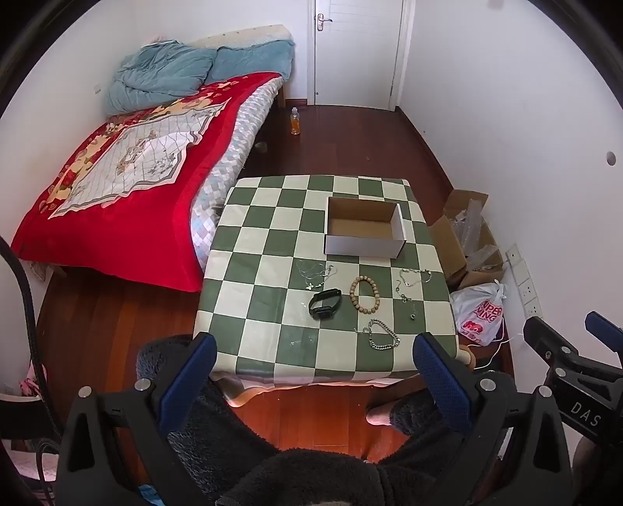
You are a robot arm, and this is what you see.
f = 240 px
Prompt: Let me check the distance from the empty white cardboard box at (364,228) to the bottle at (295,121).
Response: 1491 millimeters

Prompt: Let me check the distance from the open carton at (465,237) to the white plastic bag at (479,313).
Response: 411 millimeters

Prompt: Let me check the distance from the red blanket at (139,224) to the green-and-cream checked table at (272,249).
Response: 434 millimeters

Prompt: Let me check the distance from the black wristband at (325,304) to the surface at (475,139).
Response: 1268 millimeters

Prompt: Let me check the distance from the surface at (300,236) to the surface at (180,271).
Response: 425 millimeters

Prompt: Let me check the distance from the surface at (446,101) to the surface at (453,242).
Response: 1099 millimeters

